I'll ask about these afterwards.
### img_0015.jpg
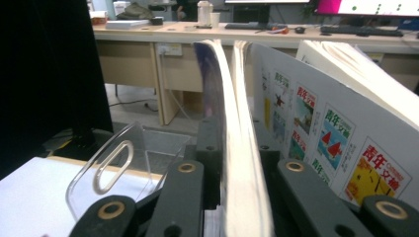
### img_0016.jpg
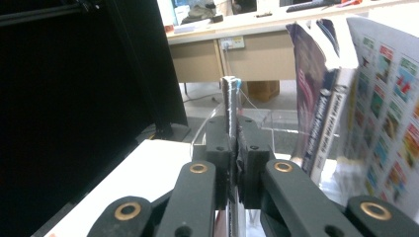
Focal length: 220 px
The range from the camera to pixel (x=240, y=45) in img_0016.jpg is 1512mm.
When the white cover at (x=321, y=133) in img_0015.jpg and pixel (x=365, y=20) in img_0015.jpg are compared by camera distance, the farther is pixel (x=365, y=20) in img_0015.jpg.
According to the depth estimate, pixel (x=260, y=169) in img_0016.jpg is 77mm from the camera.
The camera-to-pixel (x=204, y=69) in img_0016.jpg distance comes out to 1752mm.
